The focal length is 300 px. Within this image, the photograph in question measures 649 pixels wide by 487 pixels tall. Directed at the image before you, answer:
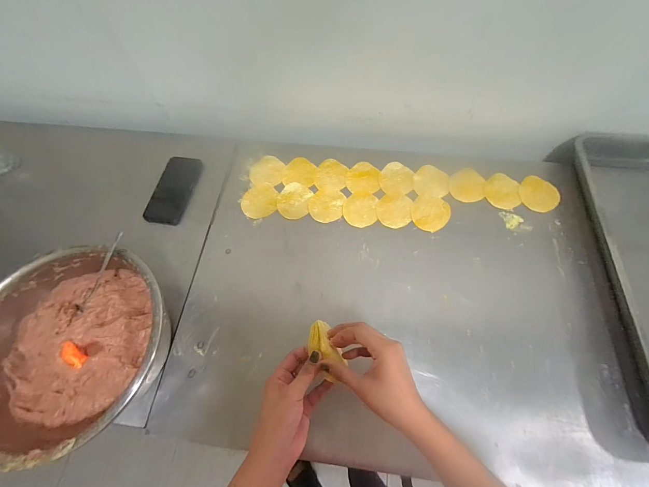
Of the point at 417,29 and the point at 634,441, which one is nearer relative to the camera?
the point at 634,441

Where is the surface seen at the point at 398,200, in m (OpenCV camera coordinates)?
(0.155, -0.091, 0.622)

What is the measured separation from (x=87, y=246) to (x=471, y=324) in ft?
2.08

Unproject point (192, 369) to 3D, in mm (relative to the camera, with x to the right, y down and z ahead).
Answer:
(-219, 209, 489)

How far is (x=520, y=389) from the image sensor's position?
465 millimetres

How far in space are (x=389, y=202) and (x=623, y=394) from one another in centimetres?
48.5

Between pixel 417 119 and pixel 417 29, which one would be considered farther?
pixel 417 119

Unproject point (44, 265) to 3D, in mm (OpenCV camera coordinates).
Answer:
(-447, 34, 472)

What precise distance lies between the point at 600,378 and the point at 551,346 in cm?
8.1

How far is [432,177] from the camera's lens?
2.114ft

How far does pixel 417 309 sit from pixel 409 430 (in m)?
0.26

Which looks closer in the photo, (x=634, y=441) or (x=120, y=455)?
(x=634, y=441)

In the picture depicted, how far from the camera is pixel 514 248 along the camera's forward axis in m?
0.57

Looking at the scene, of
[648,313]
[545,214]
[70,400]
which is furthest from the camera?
[545,214]

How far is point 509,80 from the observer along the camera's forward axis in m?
0.57

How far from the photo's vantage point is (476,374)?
47.5 cm

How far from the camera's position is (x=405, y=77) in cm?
61.7

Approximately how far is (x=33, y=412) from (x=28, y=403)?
23 millimetres

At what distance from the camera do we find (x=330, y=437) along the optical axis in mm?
435

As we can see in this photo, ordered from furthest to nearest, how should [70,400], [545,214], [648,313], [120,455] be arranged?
1. [120,455]
2. [545,214]
3. [648,313]
4. [70,400]

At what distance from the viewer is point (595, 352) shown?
1.583 feet

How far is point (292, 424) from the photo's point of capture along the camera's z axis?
31.6 cm

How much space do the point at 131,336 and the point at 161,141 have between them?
0.44 meters
